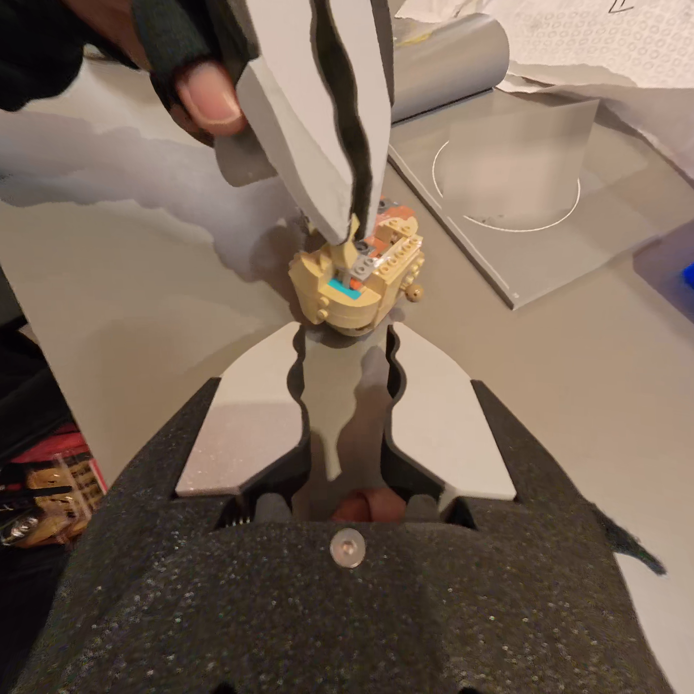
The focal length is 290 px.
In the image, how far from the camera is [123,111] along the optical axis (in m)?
0.259

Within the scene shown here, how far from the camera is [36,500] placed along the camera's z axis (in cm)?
13.2

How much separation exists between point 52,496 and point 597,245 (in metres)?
0.342

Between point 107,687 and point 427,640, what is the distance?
0.041 m

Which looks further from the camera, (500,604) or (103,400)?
(103,400)

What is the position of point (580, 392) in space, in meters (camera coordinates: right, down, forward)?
(0.130, 0.025, 0.162)

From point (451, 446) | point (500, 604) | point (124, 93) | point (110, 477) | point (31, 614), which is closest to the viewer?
point (500, 604)

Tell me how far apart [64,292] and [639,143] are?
0.446 meters

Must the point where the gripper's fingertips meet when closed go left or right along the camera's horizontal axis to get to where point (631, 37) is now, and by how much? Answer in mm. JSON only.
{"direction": "right", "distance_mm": 227}

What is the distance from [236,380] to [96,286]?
6.79 inches

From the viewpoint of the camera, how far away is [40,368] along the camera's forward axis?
20.4 cm

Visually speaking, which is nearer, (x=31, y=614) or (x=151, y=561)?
(x=151, y=561)

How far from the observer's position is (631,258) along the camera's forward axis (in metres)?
0.196

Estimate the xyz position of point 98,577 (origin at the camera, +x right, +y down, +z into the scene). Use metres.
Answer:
(-0.042, 0.039, 0.049)

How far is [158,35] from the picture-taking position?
8.8 cm

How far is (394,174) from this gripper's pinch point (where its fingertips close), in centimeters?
15.6

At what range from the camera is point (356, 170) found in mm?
114

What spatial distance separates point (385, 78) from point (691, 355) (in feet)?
0.733

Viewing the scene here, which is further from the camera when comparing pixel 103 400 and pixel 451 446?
pixel 103 400

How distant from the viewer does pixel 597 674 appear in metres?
0.038

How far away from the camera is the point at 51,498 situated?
0.134 meters

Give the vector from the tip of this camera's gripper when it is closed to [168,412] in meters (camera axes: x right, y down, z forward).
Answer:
(-0.098, 0.046, 0.017)

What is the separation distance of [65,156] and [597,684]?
0.385m

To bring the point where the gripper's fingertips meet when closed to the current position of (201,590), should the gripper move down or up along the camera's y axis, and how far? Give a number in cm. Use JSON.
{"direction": "down", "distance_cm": 4.7}

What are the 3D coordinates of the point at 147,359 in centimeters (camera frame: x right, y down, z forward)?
(-11.8, 0.8, 17.2)

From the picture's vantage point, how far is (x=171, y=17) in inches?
3.36

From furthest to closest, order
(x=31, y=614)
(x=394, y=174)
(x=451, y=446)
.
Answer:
1. (x=394, y=174)
2. (x=31, y=614)
3. (x=451, y=446)
